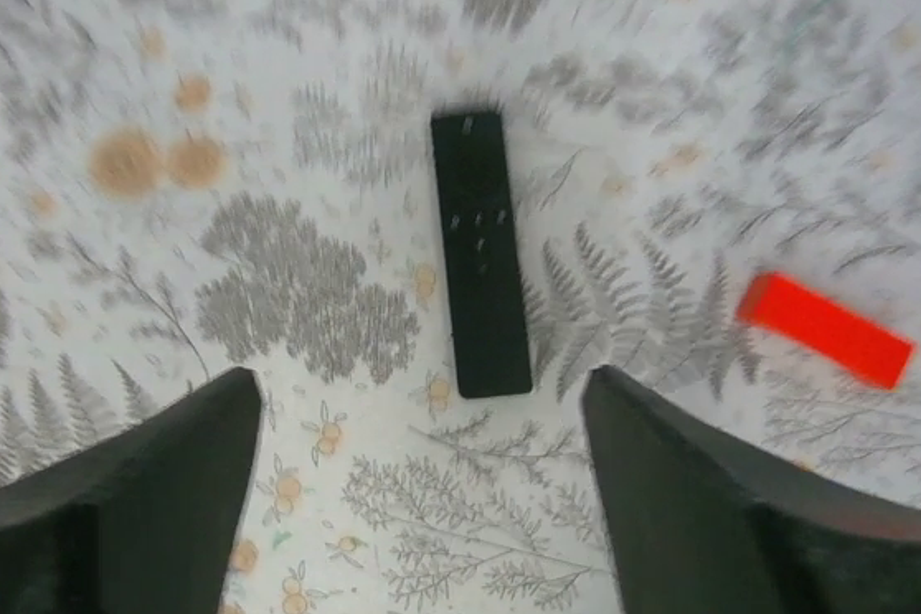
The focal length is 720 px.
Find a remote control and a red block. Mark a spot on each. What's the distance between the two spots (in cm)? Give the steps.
Remote control: at (482, 251), depth ≈ 36.3 cm
Red block: at (824, 327), depth ≈ 33.8 cm
Offset in the image plane ≈ 16.5 cm
Depth offset = 36.3 - 33.8 = 2.5 cm
Straight-line distance = √(offset in the image plane² + depth offset²) = √(16.5² + 2.5²) = 16.7 cm
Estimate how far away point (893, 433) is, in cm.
35.6
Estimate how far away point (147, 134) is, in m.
0.392
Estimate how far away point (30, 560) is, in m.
0.065
